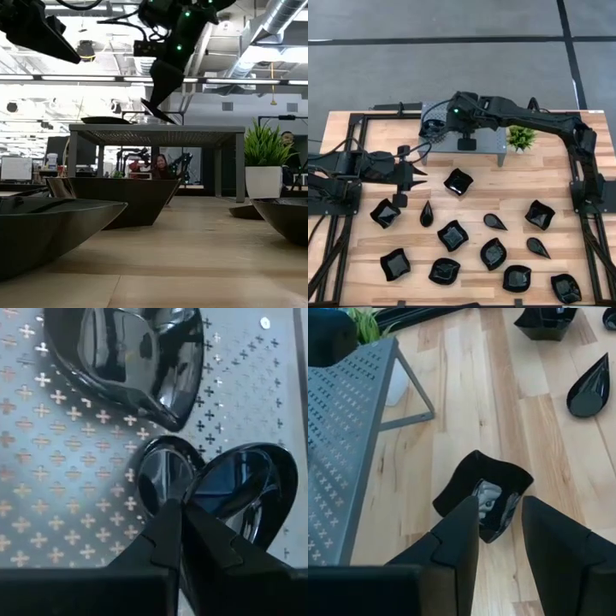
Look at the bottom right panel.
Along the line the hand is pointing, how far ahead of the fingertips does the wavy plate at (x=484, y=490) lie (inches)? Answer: about 8.2 inches
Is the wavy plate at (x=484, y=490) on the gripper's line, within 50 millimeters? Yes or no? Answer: no
